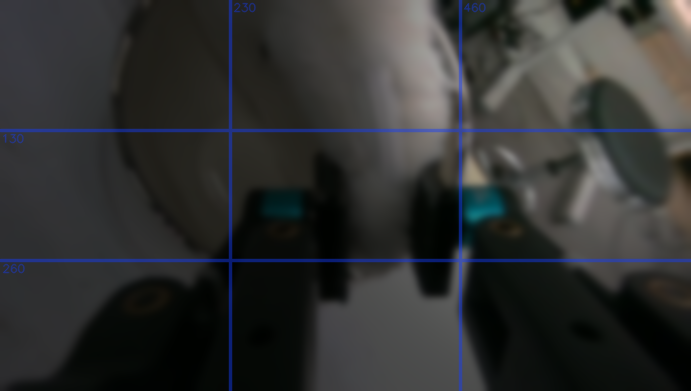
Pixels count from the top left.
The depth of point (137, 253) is 0.16 m.
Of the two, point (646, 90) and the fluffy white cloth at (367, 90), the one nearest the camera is the fluffy white cloth at (367, 90).
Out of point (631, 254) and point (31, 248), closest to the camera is point (31, 248).
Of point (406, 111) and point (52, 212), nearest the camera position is point (406, 111).
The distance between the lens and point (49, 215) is 0.15 m.
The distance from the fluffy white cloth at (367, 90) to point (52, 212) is 0.15 m.
